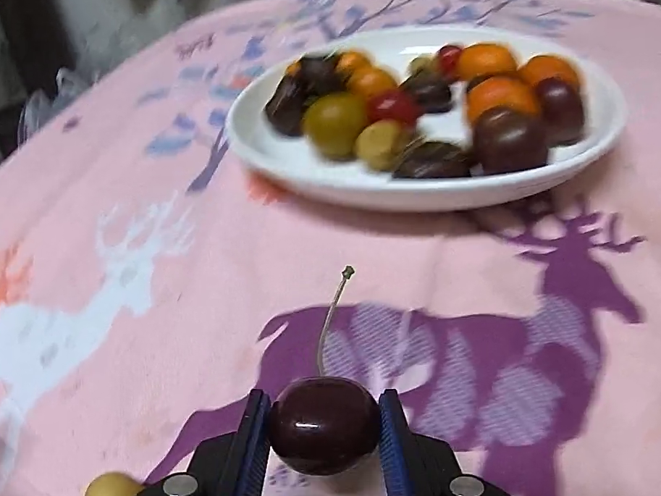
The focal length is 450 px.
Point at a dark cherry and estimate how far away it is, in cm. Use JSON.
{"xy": [323, 423], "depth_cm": 11.2}
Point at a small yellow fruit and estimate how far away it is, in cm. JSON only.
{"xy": [114, 488], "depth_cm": 12.7}
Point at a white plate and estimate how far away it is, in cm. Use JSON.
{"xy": [300, 174], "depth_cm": 20.1}
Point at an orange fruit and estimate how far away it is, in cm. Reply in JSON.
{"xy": [485, 56], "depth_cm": 26.0}
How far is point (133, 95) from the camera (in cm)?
44.5
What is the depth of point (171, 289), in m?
0.220
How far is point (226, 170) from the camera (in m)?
0.279
